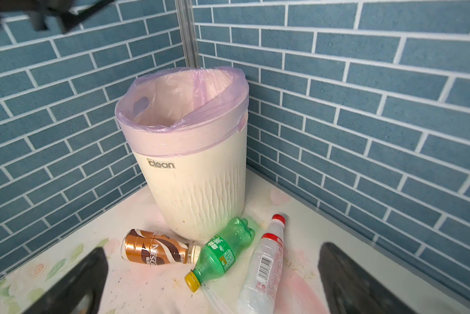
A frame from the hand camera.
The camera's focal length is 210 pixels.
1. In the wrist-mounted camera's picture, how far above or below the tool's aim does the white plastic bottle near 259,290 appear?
Jog 0.295 meters down.
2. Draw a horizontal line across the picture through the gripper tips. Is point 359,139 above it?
Yes.
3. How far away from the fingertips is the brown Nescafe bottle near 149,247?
The brown Nescafe bottle near 149,247 is 0.411 meters away.
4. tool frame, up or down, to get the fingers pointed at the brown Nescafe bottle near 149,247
It's down.
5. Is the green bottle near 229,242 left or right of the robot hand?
Right, judging by the image.
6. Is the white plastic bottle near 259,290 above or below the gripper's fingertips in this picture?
The white plastic bottle near 259,290 appears below the gripper's fingertips in the picture.
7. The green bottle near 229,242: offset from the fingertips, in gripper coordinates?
It's 0.041 meters right, 0.289 meters down and 0.231 meters forward in the gripper's frame.
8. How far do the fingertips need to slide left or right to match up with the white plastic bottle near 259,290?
Roughly 0.084 meters right.
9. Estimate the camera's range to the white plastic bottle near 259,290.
It's about 0.361 meters away.
